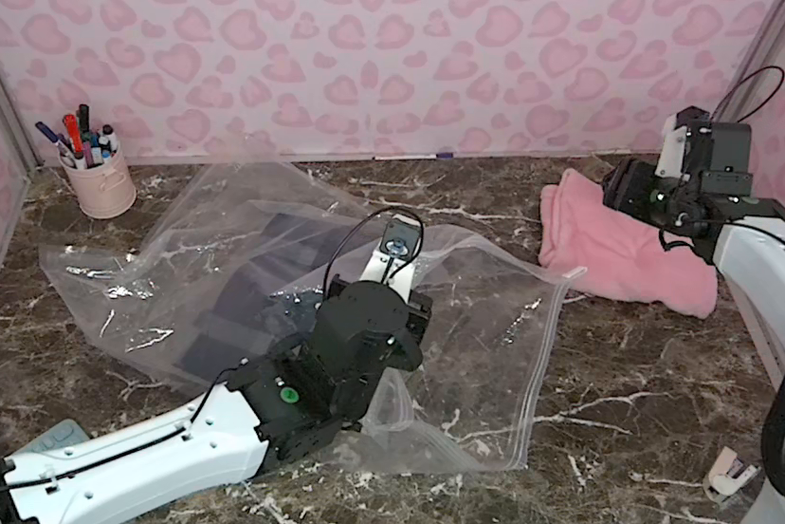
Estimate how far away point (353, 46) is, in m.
1.106
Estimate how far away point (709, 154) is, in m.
0.736
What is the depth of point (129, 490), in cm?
46.8
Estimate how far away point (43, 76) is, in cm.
114.0
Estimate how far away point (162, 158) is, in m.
1.270
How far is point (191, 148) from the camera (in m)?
1.265
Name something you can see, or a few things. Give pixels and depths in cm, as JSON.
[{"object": "pink pen holder cup", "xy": [109, 188], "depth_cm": 110.4}]
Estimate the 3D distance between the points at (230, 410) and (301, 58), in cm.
70.5
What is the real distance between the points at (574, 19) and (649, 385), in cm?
54.5
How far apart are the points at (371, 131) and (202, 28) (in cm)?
33.8
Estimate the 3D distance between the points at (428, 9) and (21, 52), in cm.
62.9
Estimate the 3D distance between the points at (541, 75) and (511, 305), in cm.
38.2
